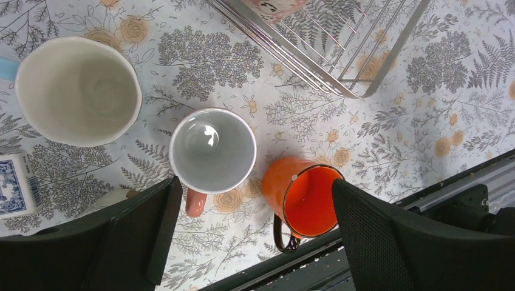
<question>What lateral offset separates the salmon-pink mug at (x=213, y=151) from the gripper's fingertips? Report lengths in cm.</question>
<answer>5.8 cm left</answer>
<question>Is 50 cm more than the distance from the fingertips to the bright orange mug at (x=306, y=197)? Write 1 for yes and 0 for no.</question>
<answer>1</answer>
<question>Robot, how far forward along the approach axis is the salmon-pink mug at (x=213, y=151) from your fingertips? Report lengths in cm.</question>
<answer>roughly 13.7 cm</answer>
